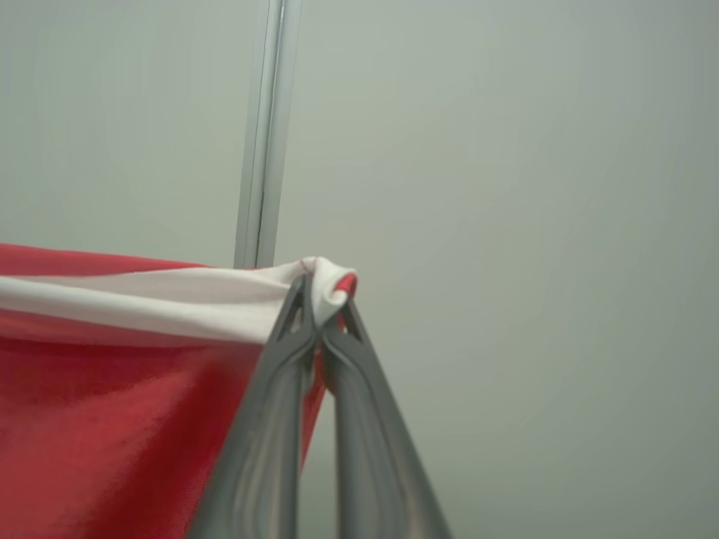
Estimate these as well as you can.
the surface at [573, 148] ↔ the surface at [463, 329] distance: 310 mm.
the surface at [479, 267] ↔ the surface at [3, 66] distance: 935 mm.
depth at the surface at [463, 329]: 591 mm.
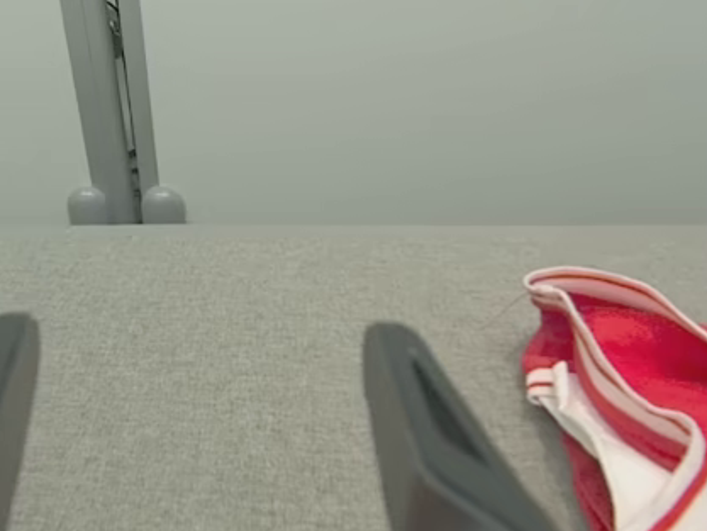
the surface at [105, 363] ↔ the surface at [246, 67] distance: 407 mm.
the surface at [665, 494] ↔ the surface at [399, 396] distance: 150 mm.
depth at the surface at [458, 314]: 359 mm.
